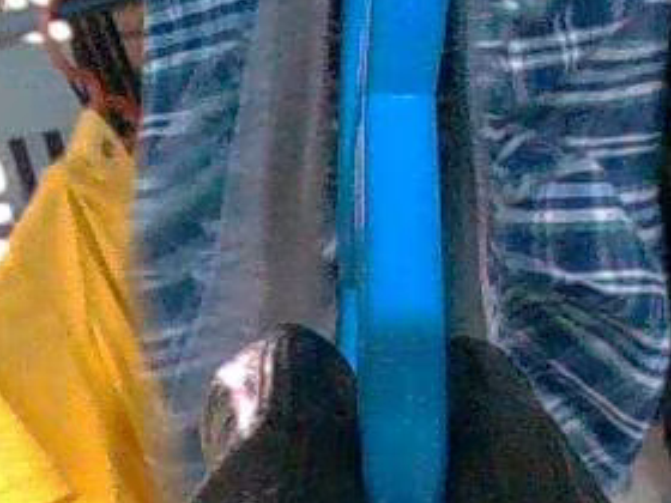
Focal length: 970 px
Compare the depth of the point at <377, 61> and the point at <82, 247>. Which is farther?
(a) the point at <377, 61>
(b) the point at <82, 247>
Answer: b
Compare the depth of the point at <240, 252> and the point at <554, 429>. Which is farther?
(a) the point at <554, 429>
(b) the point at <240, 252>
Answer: b
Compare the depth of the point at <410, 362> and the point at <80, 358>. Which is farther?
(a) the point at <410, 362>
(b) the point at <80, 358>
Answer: b
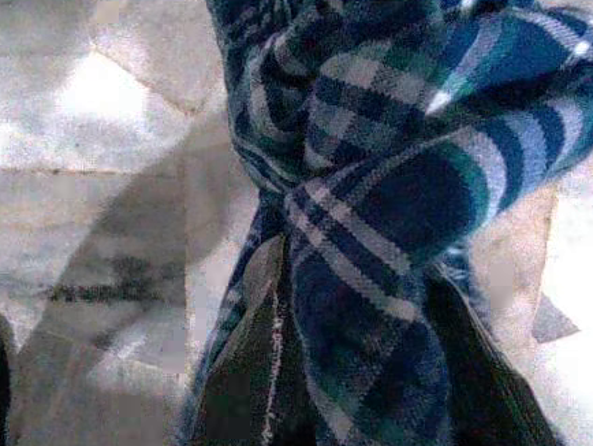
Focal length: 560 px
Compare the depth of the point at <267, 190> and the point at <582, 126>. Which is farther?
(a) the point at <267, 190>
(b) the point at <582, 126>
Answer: a
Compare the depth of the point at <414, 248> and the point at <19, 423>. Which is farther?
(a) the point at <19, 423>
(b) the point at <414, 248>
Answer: a
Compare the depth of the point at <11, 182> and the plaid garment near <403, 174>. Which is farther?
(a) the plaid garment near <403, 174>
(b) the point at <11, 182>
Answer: b
